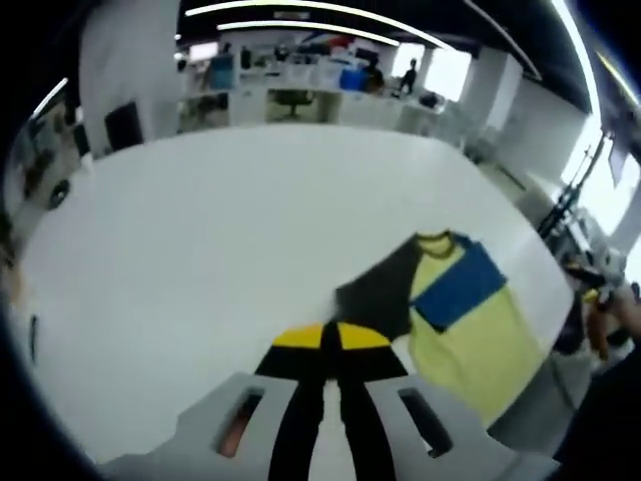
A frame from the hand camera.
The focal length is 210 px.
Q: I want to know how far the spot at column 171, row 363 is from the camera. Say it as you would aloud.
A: twenty-one centimetres
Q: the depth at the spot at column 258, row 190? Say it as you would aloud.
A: fifty centimetres
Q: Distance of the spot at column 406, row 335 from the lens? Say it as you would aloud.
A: thirty-one centimetres
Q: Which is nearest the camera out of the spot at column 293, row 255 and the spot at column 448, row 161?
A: the spot at column 293, row 255
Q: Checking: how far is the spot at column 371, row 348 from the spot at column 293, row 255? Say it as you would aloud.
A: thirty-two centimetres
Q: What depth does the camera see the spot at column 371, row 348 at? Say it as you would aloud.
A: eight centimetres
